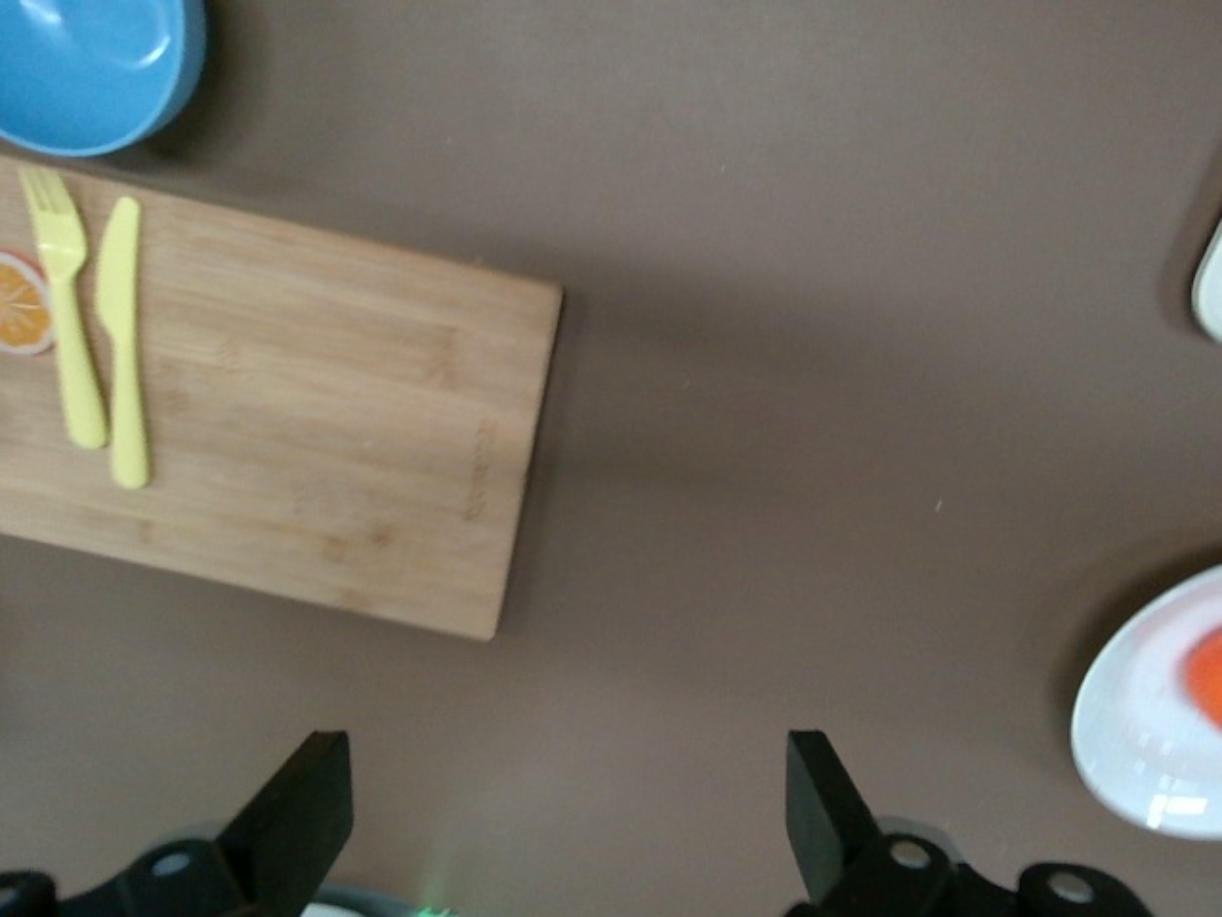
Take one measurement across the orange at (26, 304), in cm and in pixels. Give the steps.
Real span ≈ 5.3 cm
Opposite edges: (26, 262), (26, 354)
Span in pixels = 354 − 262 = 92 px
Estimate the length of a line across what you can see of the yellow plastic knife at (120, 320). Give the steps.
Real span ≈ 16.9 cm
Opposite edges: (116, 205), (126, 488)
Span in pixels = √((126 − 116)² + (488 − 205)²) = 283 px
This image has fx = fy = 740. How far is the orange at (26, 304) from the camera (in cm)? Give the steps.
Depth = focal length × real span ÷ span in pixels = 740 × 5.3 ÷ 92 = 42.6 cm
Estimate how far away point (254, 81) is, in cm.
37.9
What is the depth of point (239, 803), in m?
0.582
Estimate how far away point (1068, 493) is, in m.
0.451
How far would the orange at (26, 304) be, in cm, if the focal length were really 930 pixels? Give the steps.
Depth = focal length × real span ÷ span in pixels = 930 × 5.3 ÷ 92 = 53.6 cm
